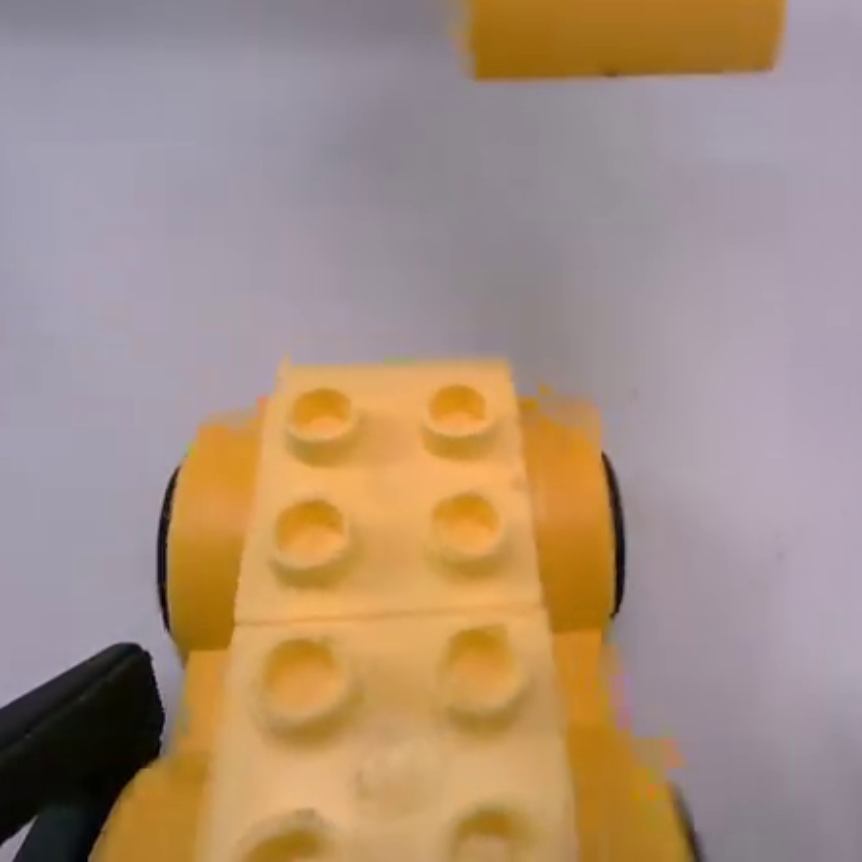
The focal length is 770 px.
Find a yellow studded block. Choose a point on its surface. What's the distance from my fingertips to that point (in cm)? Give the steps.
Where the fingertips would meet: at (515, 683), depth ≈ 9.5 cm
Yellow studded block: at (394, 740), depth ≈ 6.9 cm
Forward = object depth - fingertip depth = 6.9 - 9.5 = -2.6 cm
Right of the fingertips ≈ -1.1 cm
Down from the fingertips ≈ -0.4 cm
Distance = √(forward² + right² + down²) = √((-2.6)² + (-1.1)² + (-0.4)²) = 2.9 cm
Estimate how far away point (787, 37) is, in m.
0.289
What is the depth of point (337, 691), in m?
0.069
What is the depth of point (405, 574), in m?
0.081
